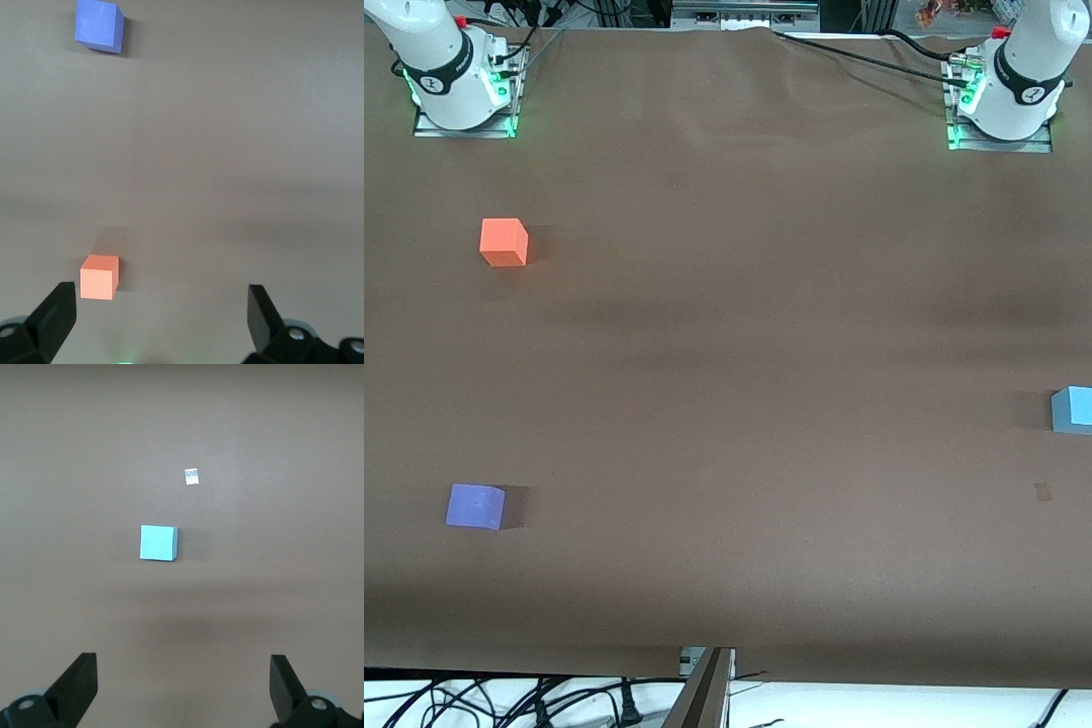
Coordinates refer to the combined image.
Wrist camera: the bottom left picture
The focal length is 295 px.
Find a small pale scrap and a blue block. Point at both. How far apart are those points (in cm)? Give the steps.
Small pale scrap: at (192, 476), depth: about 57.5 cm
Blue block: at (159, 544), depth: about 53.1 cm
Gap across the image: about 14.5 cm
Depth gap = 57.5 - 53.1 = 4.4 cm
Distance = sqrt(gap across the image^2 + depth gap^2) = sqrt(14.5^2 + 4.4^2) = 15.2 cm
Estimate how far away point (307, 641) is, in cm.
60.1
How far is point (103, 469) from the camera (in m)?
0.579
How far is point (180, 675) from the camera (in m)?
0.616
